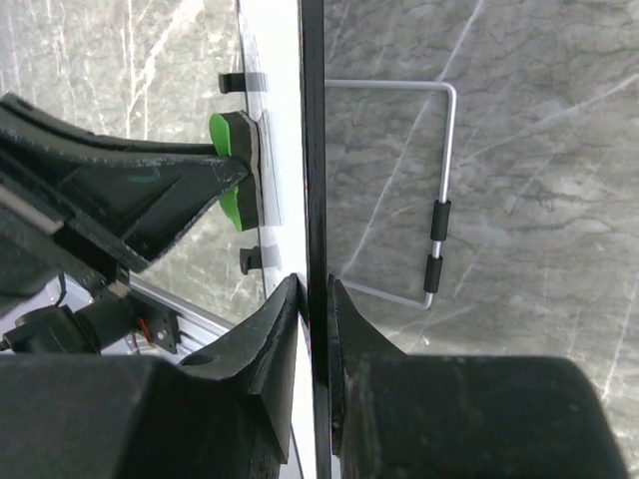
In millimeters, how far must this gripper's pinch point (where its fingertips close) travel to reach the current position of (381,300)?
169

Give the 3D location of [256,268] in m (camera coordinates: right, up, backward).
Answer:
(-0.065, -0.029, -0.356)

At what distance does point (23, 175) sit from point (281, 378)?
15.9 cm

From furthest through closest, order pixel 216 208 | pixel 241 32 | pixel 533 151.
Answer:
pixel 216 208 → pixel 241 32 → pixel 533 151

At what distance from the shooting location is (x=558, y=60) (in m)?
0.193

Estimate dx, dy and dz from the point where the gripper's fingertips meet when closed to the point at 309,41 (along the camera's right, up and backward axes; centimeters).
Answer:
(0.1, 6.7, 5.2)

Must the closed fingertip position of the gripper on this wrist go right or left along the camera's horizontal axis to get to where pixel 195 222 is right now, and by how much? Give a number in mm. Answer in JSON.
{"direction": "left", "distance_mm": 73}

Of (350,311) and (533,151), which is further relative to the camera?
(533,151)

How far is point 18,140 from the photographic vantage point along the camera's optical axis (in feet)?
0.550

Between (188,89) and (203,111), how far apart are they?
24 millimetres

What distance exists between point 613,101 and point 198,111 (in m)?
0.302

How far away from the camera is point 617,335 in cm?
22.3

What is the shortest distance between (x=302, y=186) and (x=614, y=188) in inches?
7.02

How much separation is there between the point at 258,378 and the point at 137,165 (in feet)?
0.563

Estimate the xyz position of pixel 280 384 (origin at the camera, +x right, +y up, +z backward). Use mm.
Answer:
(-11, -35, -92)

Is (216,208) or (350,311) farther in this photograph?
(216,208)

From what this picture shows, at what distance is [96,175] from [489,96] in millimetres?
212

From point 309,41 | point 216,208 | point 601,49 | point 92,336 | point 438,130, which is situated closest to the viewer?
point 309,41

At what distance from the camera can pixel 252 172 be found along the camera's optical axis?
238mm

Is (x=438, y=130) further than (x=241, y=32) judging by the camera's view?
No

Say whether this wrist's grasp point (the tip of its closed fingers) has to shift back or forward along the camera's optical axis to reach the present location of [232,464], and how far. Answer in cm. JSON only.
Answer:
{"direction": "back", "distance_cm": 8.7}

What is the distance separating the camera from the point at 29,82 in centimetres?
49.7

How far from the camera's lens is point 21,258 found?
186 millimetres

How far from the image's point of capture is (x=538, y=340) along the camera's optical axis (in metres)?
0.250

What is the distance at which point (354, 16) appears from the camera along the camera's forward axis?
0.789 feet

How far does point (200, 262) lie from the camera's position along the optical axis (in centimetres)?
42.7

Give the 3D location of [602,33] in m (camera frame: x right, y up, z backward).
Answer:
(0.128, 0.095, -0.181)
